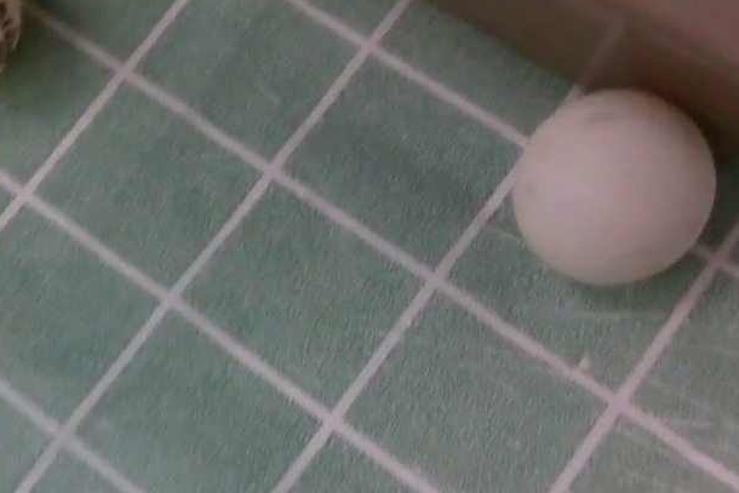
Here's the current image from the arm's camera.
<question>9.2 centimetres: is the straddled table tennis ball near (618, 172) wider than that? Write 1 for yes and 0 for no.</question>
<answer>0</answer>
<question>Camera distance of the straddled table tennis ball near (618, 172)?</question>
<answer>219 millimetres.</answer>
